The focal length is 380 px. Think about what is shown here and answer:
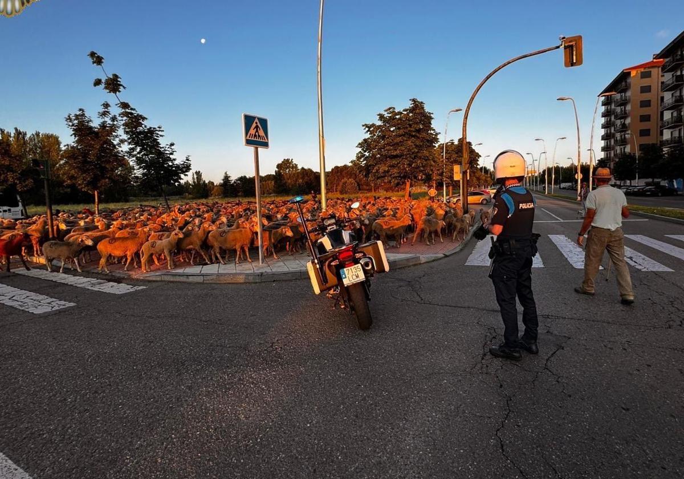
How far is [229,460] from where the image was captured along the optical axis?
92.4 inches

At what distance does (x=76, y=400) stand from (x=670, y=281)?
8.10 meters

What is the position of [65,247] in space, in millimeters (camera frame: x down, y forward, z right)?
(187, 8562, -6261)

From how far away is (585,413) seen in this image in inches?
107

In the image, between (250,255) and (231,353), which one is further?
(250,255)

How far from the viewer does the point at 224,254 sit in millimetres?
10523

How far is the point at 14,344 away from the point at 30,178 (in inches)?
1318

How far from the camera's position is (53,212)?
24.9 metres

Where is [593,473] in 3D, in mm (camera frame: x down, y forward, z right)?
(1331, 2158, 1435)

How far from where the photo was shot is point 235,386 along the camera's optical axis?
325cm

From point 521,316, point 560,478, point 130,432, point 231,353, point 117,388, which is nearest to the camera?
point 560,478

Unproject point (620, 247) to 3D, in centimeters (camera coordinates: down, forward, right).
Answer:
(11, 518, 381)

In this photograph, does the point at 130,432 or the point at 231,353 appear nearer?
the point at 130,432

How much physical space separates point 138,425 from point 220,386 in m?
0.67

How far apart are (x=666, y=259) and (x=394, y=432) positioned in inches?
327

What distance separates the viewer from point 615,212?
5.18m

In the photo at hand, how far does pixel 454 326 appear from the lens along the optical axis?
4480 millimetres

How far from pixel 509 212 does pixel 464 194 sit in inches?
599

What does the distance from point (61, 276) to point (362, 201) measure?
1692cm

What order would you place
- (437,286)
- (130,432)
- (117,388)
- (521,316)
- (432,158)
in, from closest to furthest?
(130,432)
(117,388)
(521,316)
(437,286)
(432,158)

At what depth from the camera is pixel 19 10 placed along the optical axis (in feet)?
7.19

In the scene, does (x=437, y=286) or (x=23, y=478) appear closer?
(x=23, y=478)

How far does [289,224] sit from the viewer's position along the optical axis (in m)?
10.6
